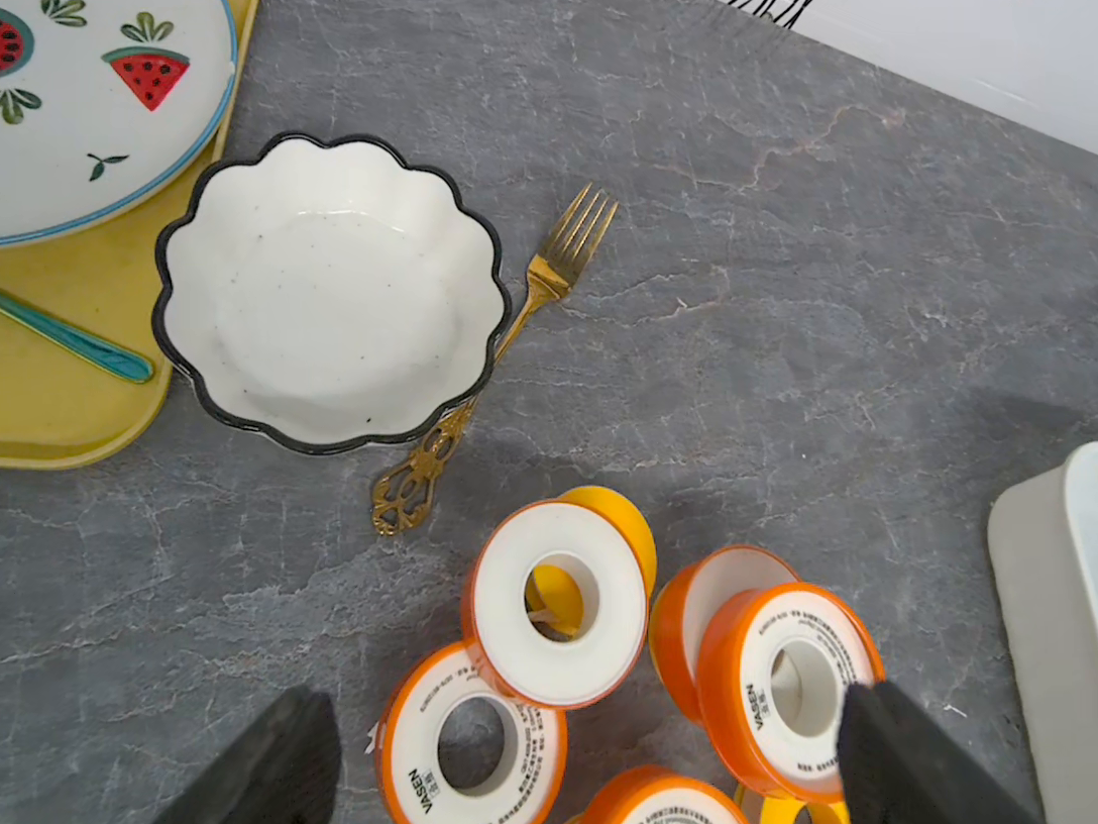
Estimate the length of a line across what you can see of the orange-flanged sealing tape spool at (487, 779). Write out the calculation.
Actual size ≈ 7.1 cm
Opposite edges: (388, 710), (544, 818)
Size in pixels = √((544 − 388)² + (818 − 710)²) = 190 px
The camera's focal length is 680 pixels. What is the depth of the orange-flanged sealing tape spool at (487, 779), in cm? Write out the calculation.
Distance from the camera = focal length × actual size ÷ size in pixels = 680 × 7.1 ÷ 190 = 25.4 cm
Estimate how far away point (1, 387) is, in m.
0.26
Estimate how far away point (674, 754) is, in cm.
30.5
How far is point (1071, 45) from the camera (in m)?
0.58
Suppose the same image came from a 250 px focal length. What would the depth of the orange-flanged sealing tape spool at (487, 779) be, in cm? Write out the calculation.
Distance from the camera = focal length × actual size ÷ size in pixels = 250 × 7.1 ÷ 190 = 9.3 cm
